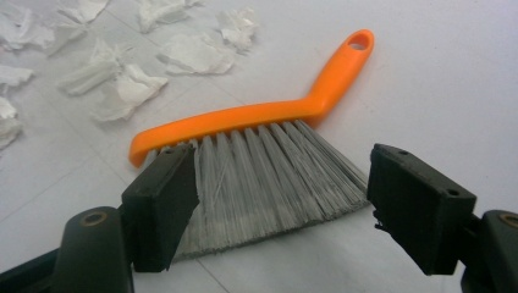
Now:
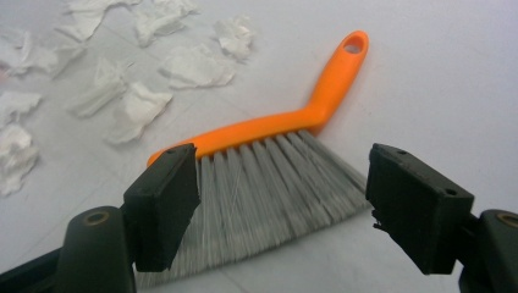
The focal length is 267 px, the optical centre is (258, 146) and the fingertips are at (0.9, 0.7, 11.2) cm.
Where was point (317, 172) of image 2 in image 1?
[311, 163]
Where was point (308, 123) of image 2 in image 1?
[306, 113]
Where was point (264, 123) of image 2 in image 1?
[259, 110]
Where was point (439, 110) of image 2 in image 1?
[444, 113]
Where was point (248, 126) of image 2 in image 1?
[242, 111]
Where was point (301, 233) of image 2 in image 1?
[289, 226]
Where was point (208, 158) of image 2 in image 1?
[196, 141]
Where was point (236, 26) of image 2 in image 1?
[240, 18]
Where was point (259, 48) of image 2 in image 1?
[261, 41]
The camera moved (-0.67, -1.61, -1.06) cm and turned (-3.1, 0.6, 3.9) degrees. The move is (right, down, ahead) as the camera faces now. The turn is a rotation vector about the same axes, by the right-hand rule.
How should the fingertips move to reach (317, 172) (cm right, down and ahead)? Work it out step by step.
Match in image 1: (311, 163)
Lens distortion: small
Corrected for the turn = (311, 163) rotated by (3.1, -0.6, -3.9) degrees = (309, 145)
Parallax in y = 145 − 172 = -27 px
Pixels from centre = 145 − 146 = -1 px
Depth = (focal length × move down − pixels from centre × move ahead) / parallax = (267 × (-1.61) − (-1) × (-1.06)) / (-27) = (-429.87 − 1.06) / (-27) = -430.93 / (-27) = 16.0 cm
Right of the camera = (x − centre x) × depth / focal length = (317 − 258) × 16.0 / 267 = 3.5 cm
Down from the camera = (y − centre y) × depth / focal length = (172 − 146) × 16.0 / 267 = 1.6 cm
Offset = (right, down, depth) − fingertips = (3.5, 1.6, 16.0) − (0.9, 0.7, 11.2) = (2.6, 0.9, 4.8) cm
Between the fingers? no
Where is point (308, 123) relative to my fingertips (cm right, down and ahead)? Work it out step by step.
Match in image 1: (306, 113)
Lens distortion: small
Corrected for the turn = (306, 113) rotated by (3.1, -0.6, -3.9) degrees = (301, 95)
Parallax in y = 95 − 123 = -28 px
Pixels from centre = 95 − 146 = -51 px
Depth = (focal length × move down − pixels from centre × move ahead) / parallax = (267 × (-1.61) − (-51) × (-1.06)) / (-28) = (-429.87 − 54.06) / (-28) = -483.93 / (-28) = 17.3 cm
Right of the camera = (x − centre x) × depth / focal length = (308 − 258) × 17.3 / 267 = 3.2 cm
Down from the camera = (y − centre y) × depth / focal length = (123 − 146) × 17.3 / 267 = -1.5 cm
Offset = (right, down, depth) − fingertips = (3.2, -1.5, 17.3) − (0.9, 0.7, 11.2) = (2.3, -2.2, 6.1) cm
Between the fingers? no
